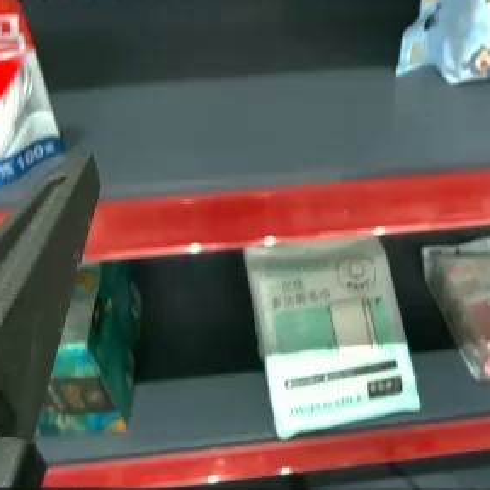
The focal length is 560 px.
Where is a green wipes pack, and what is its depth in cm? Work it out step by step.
Pixel: (330, 330)
Edges: (261, 344), (398, 318)
Span in the image = sqrt((398 - 261)**2 + (344 - 318)**2) = 139 px
Physical span ~ 17.1 cm
Distance = focal length * physical span / span in the image = 560 * 17.1 / 139 = 68.9 cm
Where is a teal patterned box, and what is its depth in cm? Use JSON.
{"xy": [89, 398], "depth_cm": 61.5}
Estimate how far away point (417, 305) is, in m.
0.781
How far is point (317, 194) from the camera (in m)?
0.374
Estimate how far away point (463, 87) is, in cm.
45.5
